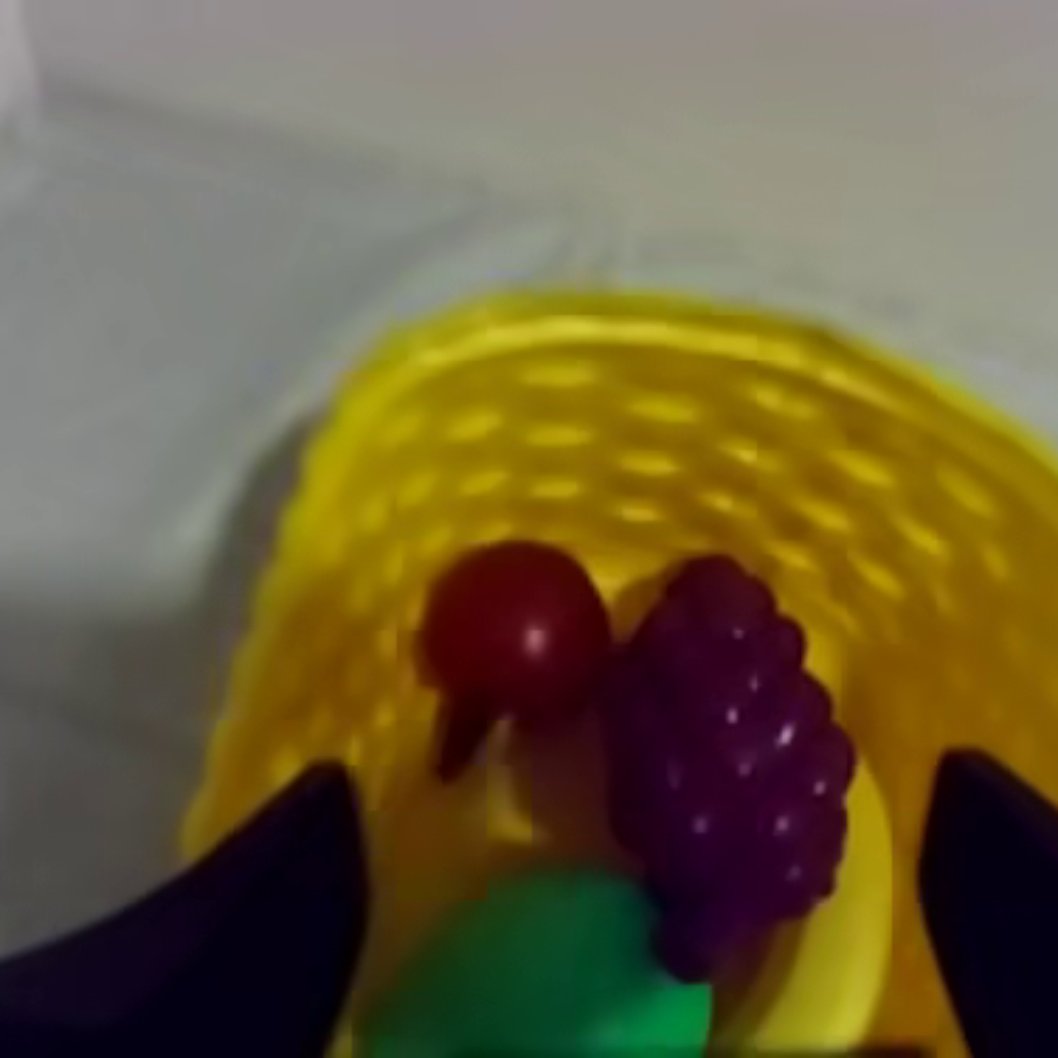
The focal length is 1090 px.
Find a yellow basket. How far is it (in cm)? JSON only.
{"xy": [606, 423], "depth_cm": 28.7}
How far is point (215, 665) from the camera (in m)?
0.318
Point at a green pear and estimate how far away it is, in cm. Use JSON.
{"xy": [536, 969], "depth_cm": 23.4}
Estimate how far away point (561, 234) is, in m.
0.413
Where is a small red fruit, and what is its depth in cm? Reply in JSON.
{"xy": [513, 626], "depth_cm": 28.6}
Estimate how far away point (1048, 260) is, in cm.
39.5
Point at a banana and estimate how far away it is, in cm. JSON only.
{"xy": [853, 913], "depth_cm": 27.8}
